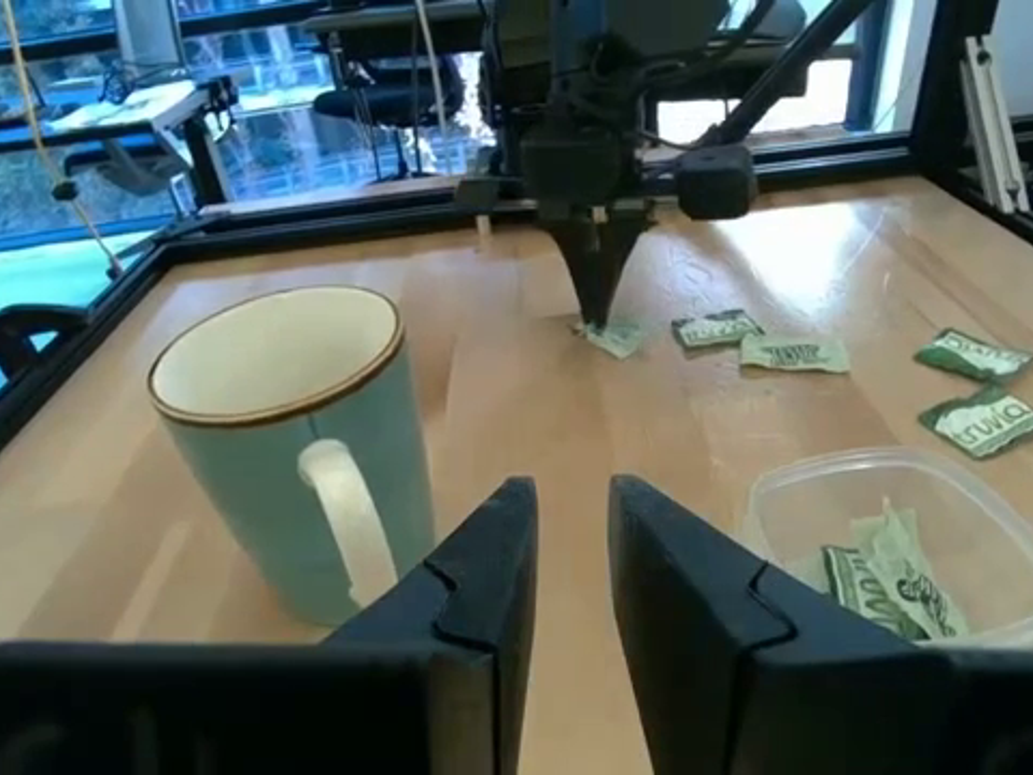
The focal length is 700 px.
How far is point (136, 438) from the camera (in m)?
0.436
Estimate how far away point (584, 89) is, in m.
0.403
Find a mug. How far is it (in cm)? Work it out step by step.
Location: (278, 379)
Edges: (215, 507), (409, 383)
Apparent span = √((409 − 215)² + (507 − 383)²) = 230 px
Physical span ≈ 8.4 cm
Distance = focal length × physical span ÷ apparent span = 700 × 8.4 ÷ 230 = 25.6 cm
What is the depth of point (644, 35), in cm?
34.3
